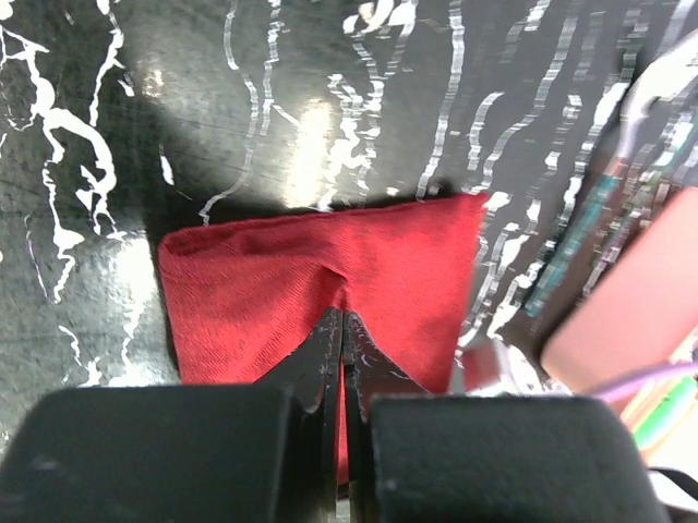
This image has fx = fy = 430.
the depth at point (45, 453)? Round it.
The depth is 3 centimeters.
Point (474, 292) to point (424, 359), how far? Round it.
6 centimeters or so.
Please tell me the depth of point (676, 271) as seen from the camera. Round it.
35 centimeters, roughly.
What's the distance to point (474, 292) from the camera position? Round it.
Estimated at 29 centimeters.
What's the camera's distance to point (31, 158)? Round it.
Estimated at 12 centimeters.
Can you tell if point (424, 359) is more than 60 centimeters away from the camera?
no
